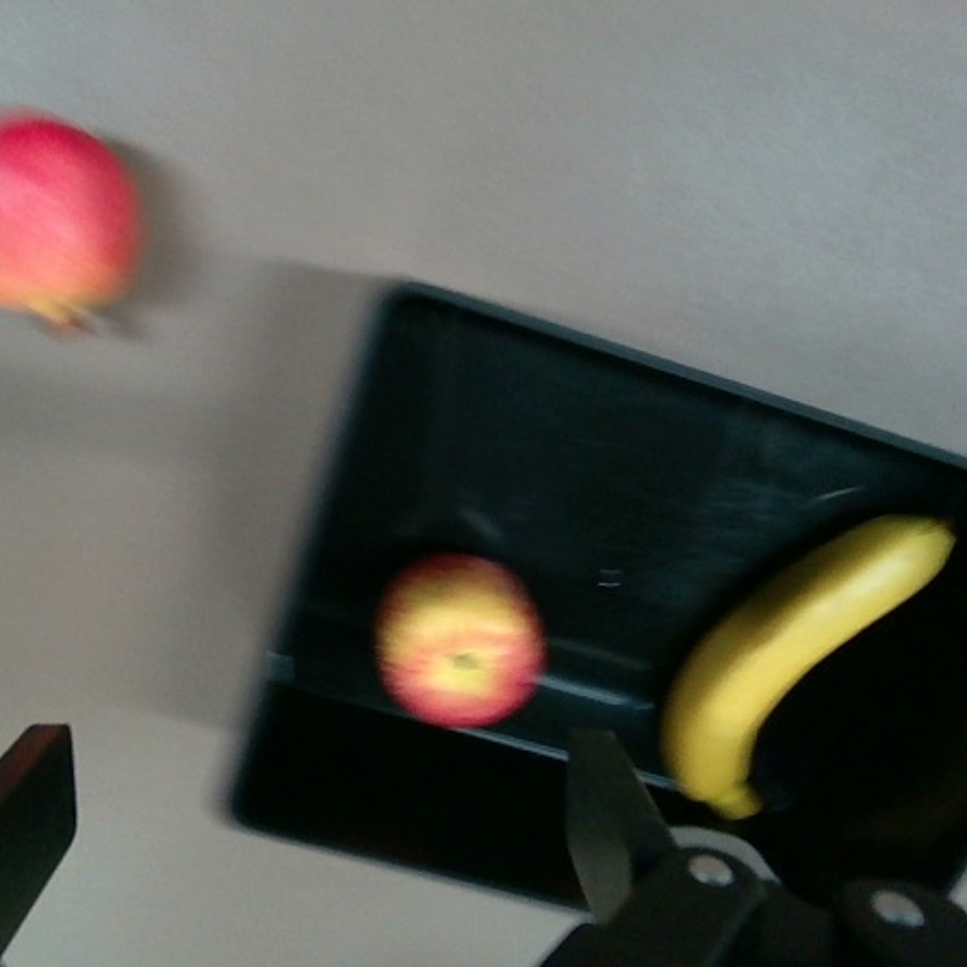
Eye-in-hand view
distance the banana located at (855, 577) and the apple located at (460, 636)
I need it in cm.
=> 18.8cm.
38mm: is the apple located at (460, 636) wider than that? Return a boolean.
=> True
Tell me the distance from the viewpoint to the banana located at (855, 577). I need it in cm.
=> 38.7cm.
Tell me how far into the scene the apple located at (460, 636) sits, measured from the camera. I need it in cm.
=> 36.6cm.
